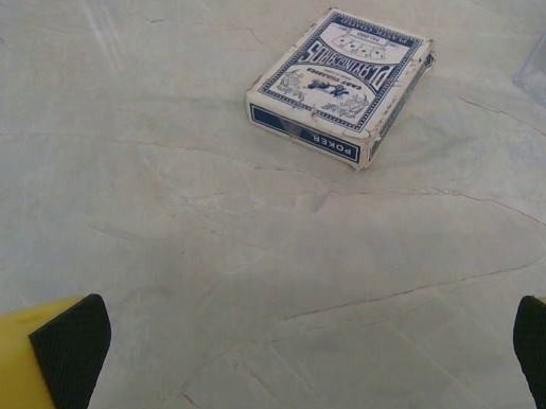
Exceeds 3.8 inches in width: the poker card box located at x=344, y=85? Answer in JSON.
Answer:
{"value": false}
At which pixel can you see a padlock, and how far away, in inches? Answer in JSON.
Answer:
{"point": null, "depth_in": null}
